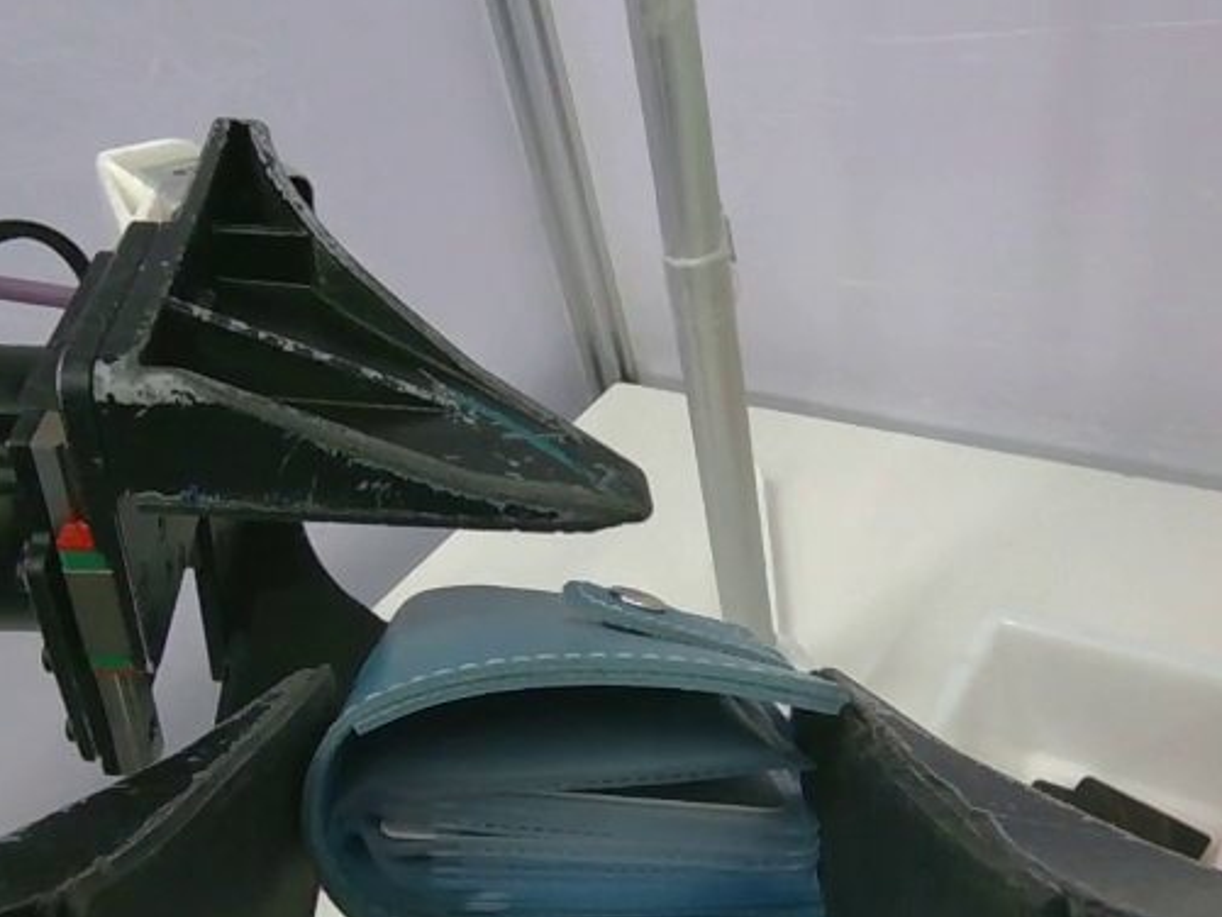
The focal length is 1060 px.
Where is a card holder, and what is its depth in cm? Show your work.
Position in the image: (557, 820)
Edge pixels: (315, 760), (802, 793)
Size in pixels = sqrt((802 - 315)**2 + (793 - 760)**2) = 488 px
True size ~ 6.1 cm
Depth = focal length * true size / size in pixels = 1060 * 6.1 / 488 = 13.2 cm
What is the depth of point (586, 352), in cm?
84.3
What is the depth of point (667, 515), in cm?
68.7
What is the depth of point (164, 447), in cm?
14.9
